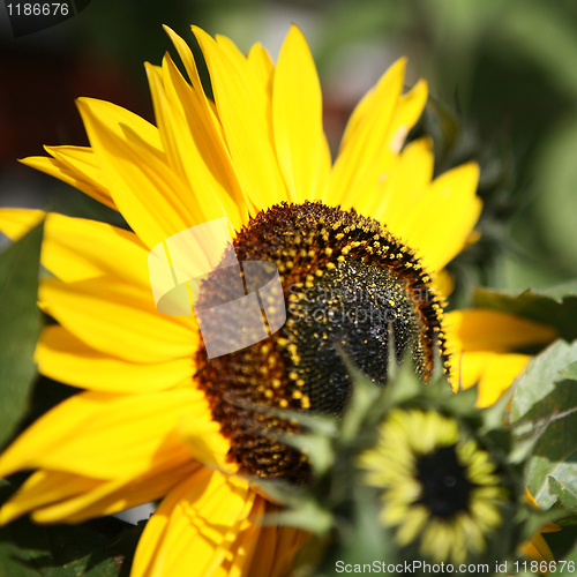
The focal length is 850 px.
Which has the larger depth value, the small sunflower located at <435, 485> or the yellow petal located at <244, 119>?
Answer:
I think the yellow petal.
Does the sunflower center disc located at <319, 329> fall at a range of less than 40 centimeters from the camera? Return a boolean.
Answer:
True
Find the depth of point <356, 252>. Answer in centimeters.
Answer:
I'd estimate 24.8 centimeters.
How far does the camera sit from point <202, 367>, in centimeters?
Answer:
Depth: 23.3 centimeters.
